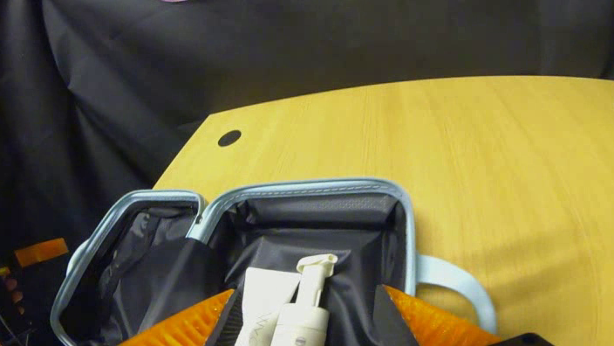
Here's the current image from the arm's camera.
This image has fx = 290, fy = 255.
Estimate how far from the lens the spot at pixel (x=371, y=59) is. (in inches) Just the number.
21.5
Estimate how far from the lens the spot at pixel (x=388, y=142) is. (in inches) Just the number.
17.3
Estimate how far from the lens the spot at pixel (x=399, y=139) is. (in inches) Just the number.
17.2
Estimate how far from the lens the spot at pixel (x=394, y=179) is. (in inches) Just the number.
14.8
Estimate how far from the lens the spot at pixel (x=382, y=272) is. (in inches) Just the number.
9.9
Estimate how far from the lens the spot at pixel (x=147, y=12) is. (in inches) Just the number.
19.1
